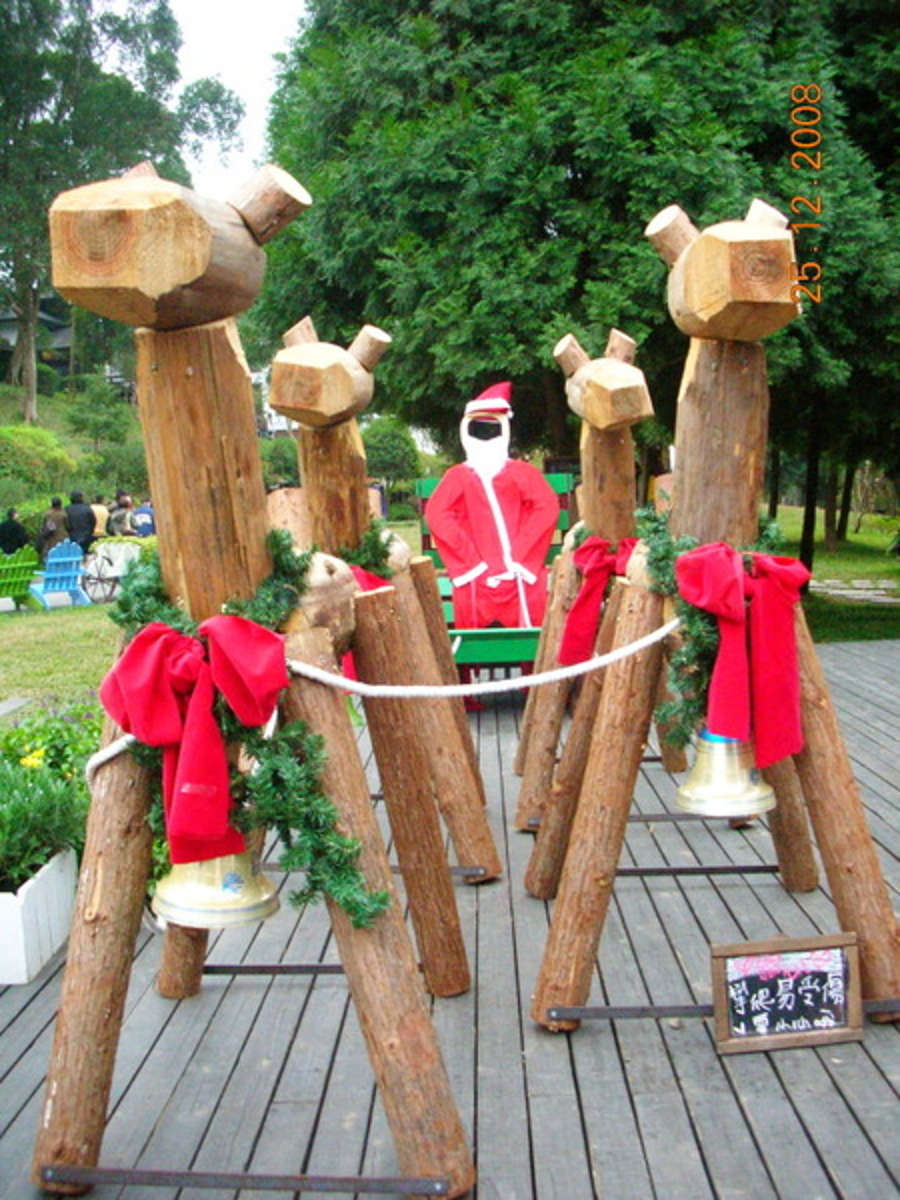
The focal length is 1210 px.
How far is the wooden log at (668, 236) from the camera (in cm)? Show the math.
Edges: (654, 215), (682, 252)
Real size ≈ 12.2 cm
Size in pixels = √((682 − 654)² + (252 − 215)²) = 46 px
Depth = focal length × real size / size in pixels = 1210 × 12.2 / 46 = 320.9 cm
